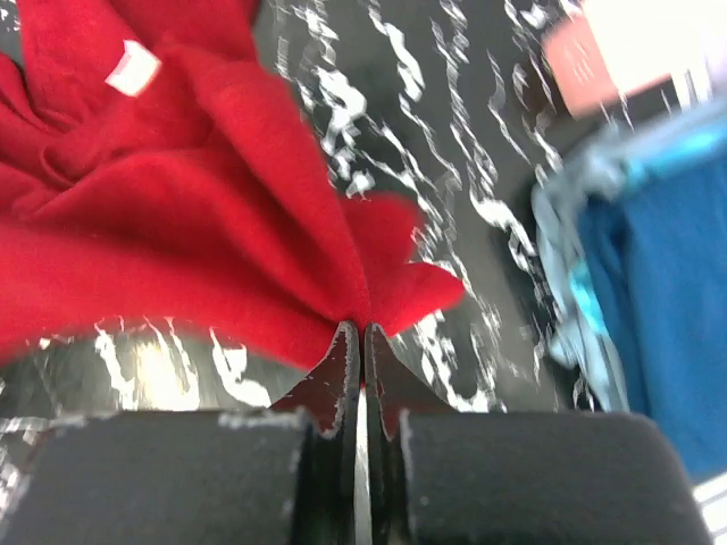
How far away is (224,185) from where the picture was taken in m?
0.229

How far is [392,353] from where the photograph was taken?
11.4cm

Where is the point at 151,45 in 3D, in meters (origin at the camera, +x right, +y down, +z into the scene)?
(-0.139, -0.149, 0.283)

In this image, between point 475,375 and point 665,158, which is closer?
point 665,158

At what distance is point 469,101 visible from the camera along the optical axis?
1.077 ft

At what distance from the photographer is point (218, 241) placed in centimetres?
23.5

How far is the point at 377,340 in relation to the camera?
12.4 cm

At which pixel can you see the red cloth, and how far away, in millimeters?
(193,228), 241 millimeters

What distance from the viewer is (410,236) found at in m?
0.304

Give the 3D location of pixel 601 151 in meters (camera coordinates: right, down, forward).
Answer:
(0.161, -0.087, 0.304)

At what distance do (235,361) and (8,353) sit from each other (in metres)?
0.145

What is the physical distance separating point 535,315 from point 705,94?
0.757 feet

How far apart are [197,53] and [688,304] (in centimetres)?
33.1

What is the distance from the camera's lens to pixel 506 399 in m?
0.341

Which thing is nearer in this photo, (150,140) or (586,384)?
(150,140)

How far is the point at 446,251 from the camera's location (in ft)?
1.083

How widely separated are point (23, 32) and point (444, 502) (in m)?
0.367

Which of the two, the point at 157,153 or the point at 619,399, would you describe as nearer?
the point at 157,153
